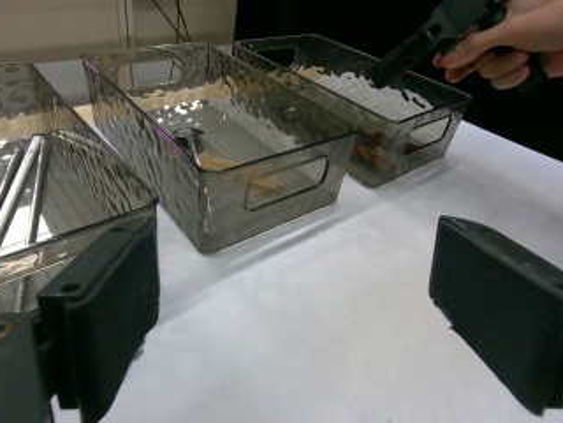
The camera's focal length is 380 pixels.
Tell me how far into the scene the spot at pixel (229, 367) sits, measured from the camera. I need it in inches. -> ~8.8in
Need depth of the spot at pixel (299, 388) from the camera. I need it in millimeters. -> ~221mm
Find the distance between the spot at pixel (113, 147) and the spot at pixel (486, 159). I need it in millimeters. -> ~445mm
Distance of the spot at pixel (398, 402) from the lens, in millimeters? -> ~223mm
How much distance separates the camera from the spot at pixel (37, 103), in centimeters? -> ~36.6cm
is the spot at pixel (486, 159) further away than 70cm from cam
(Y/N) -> N
